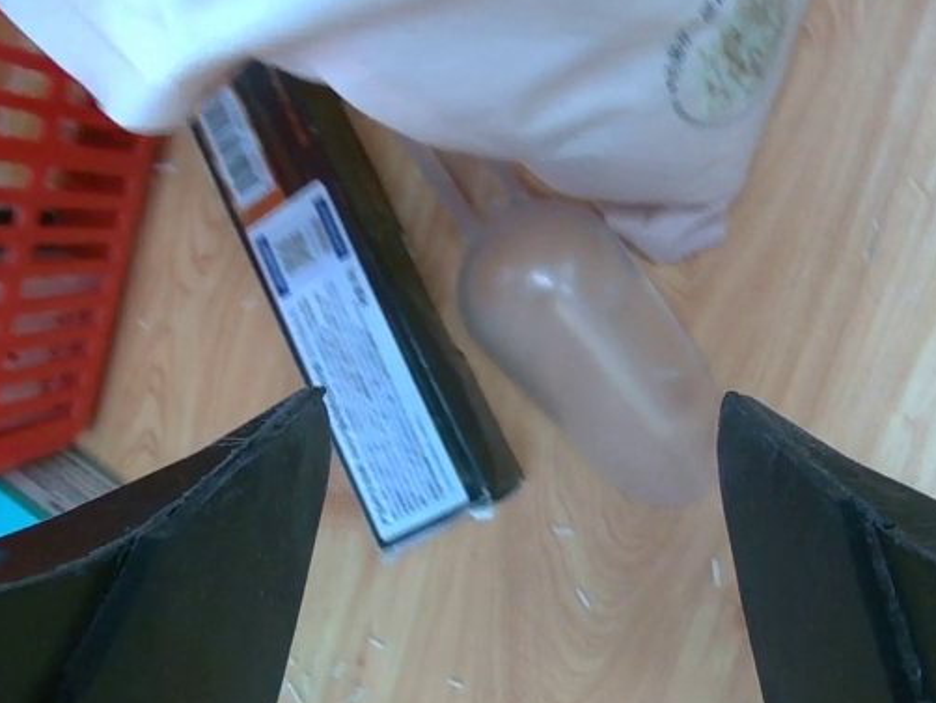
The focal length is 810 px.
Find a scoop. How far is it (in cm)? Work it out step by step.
Position in the image: (571, 321)
Opposite edges: (500, 367), (625, 251)
Apparent size = sqrt((625 - 500)**2 + (367 - 251)**2) = 171 px
Real size ~ 5.9 cm
Depth = focal length * real size / apparent size = 810 * 5.9 / 171 = 27.9 cm
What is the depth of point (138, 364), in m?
0.362
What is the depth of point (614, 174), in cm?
23.0
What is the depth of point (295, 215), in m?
0.283
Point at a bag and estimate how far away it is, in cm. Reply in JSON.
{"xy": [539, 8], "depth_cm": 16.7}
